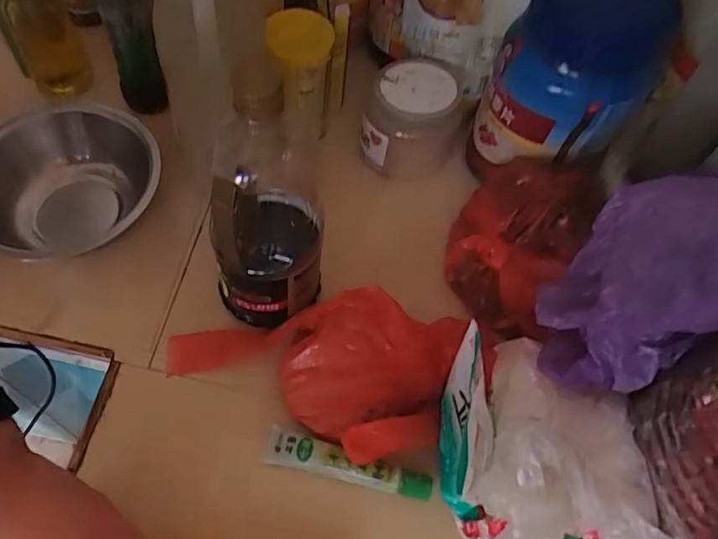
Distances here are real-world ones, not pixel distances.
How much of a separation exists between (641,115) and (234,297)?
44.5 cm

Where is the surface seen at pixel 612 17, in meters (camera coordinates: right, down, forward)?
(0.206, -0.211, 0.519)

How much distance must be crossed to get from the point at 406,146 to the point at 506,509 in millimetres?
383

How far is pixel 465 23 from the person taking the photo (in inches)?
24.22

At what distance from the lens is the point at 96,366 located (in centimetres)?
56.3

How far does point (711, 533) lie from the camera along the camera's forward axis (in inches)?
15.74

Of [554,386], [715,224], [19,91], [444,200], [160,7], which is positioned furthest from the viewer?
[19,91]

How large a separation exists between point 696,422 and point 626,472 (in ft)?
0.255

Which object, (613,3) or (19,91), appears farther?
(19,91)

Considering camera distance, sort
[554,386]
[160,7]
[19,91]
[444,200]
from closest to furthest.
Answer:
[554,386] → [160,7] → [444,200] → [19,91]

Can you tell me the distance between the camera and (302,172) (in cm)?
46.9

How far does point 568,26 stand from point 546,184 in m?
0.136

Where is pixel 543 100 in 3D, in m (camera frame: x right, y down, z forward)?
(0.166, -0.157, 0.564)

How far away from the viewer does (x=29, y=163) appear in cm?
54.7

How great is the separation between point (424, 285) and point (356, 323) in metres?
0.299

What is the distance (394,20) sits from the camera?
0.682 m

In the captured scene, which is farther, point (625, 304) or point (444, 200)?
point (444, 200)

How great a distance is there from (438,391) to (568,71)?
0.311 m

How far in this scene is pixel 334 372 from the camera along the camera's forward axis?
46.9 centimetres

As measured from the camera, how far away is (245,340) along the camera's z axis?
19.56 inches

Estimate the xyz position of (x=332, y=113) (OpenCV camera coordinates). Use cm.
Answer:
(-3.6, -17.5, 63.0)

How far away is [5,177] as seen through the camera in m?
0.535
